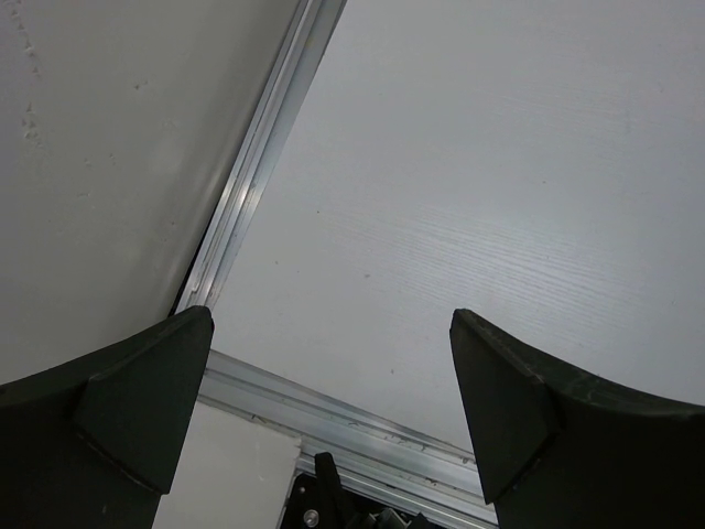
How far are the spot at pixel 228,360 and the spot at pixel 162,360 from each other in cm? 39
Tell me how far into the scene the spot at pixel 162,360 sits, measured from the camera. Measure in cm. 11
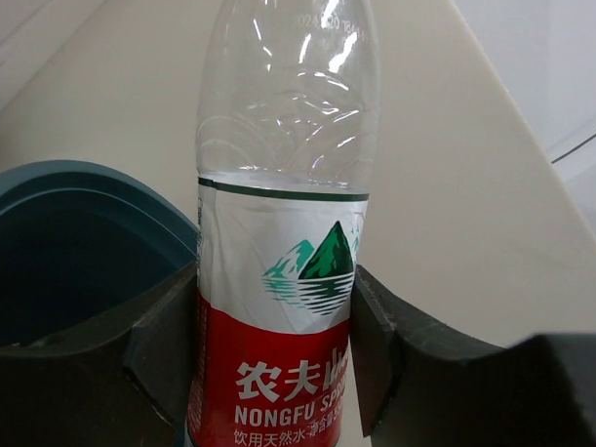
How far are the spot at pixel 400,140 and the spot at pixel 458,182 from each other in cm? 8
Tell me how far into the scene the spot at pixel 458,182 sits, measured from the camera. Measure in cm. 44
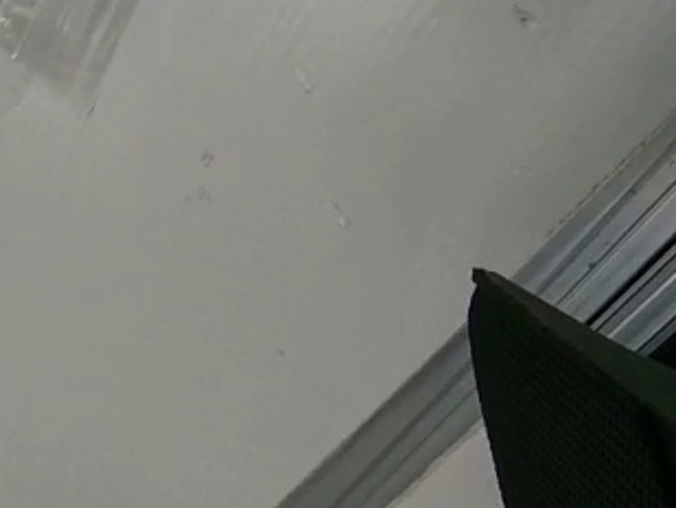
How far are the spot at pixel 127,132 and the spot at pixel 462,125 from each other in cm? 13
Tell me how far into the scene the spot at pixel 508,338 sits, measured from the camera. Measure in cm. 13
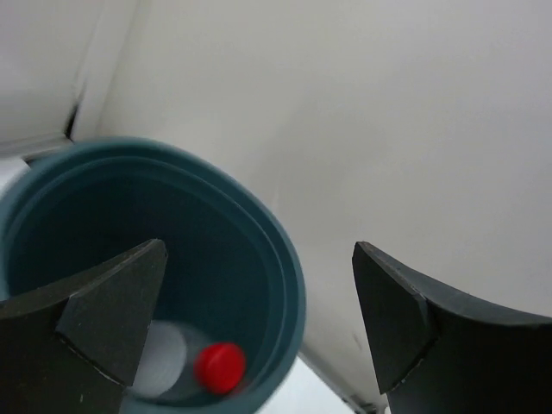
How far are the spot at pixel 317,140 and the spot at pixel 360,247 from each other in cm? 36
Tell me how far into the scene the spot at pixel 453,230 sits, measured from the camera. Measure in cm. 44
